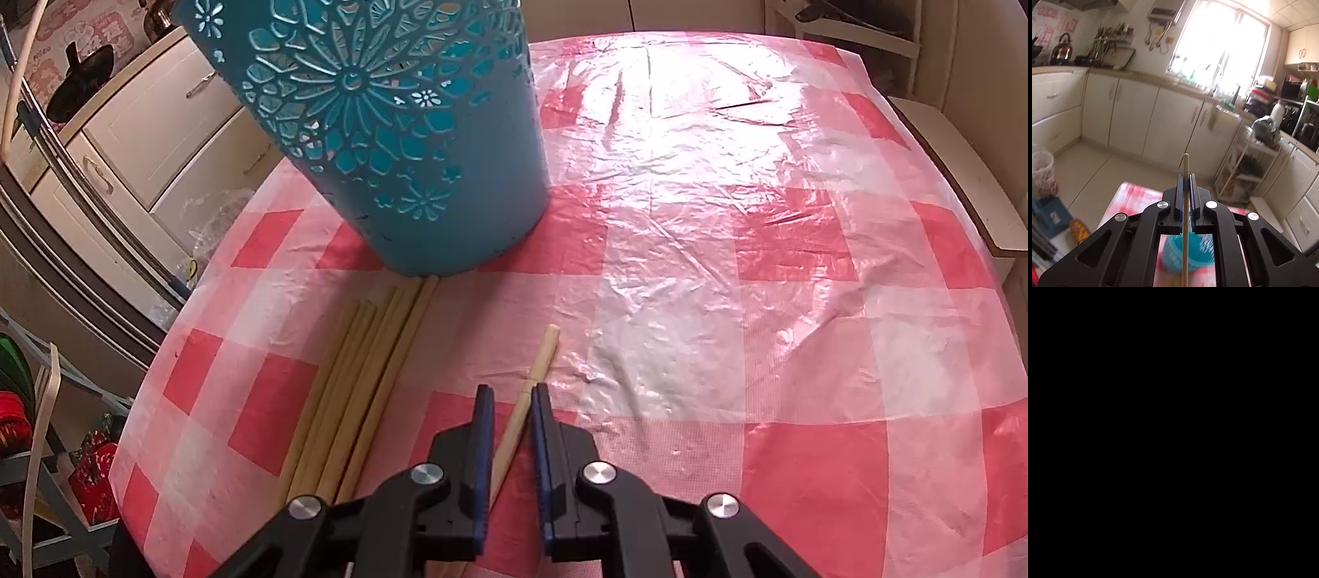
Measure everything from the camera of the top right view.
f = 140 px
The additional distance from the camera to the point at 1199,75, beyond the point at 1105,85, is 46.1 cm.
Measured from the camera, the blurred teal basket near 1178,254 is 16.1 cm away.
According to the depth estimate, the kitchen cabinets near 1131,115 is 109.7 cm from the camera.
